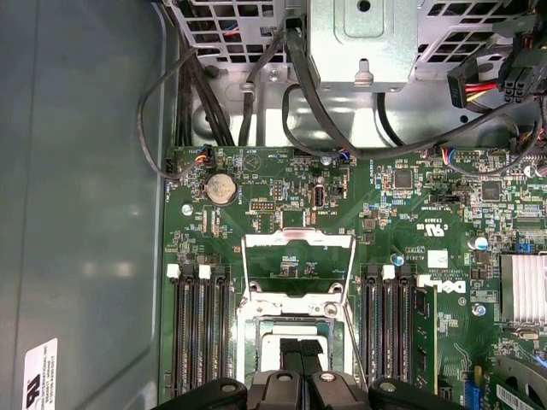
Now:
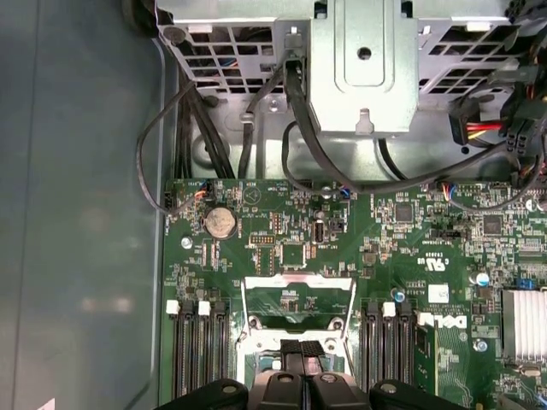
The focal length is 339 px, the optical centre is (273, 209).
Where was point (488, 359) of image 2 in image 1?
[487, 323]
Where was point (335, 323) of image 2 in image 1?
[335, 288]
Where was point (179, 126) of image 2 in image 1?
[180, 96]
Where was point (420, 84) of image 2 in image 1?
[420, 51]
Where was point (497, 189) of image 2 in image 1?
[495, 155]
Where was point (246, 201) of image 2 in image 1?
[246, 168]
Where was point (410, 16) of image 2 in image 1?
out of view
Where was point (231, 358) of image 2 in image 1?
[231, 323]
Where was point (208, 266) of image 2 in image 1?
[209, 232]
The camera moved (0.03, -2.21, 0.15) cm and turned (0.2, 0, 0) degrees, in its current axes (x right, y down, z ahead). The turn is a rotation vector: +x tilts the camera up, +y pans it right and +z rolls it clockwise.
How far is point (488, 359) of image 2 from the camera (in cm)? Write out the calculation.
Same point in image 1: (487, 323)
Lens distortion: small
Without the rotation = (487, 323) rotated by (-0.2, 0, 0) degrees = (487, 324)
Shift in y = 324 - 359 = -35 px
Pixels from centre = 324 - 209 = 115 px
Depth = (focal length * move down - pixels from centre * move ahead) / shift = (339 * (-2.21) - 115 * 0.15) / (-35) = (-749.19 - 17.25) / (-35) = -766.44 / (-35) = 21.9 cm
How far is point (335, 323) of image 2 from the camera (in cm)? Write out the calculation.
Same point in image 1: (335, 288)
Lens distortion: small
Without the rotation = (335, 288) rotated by (-0.2, 0, 0) degrees = (335, 289)
Shift in y = 289 - 323 = -34 px
Pixels from centre = 289 - 209 = 80 px
Depth = (focal length * move down - pixels from centre * move ahead) / shift = (339 * (-2.21) - 80 * 0.15) / (-34) = (-749.19 - 12) / (-34) = -761.19 / (-34) = 22.4 cm
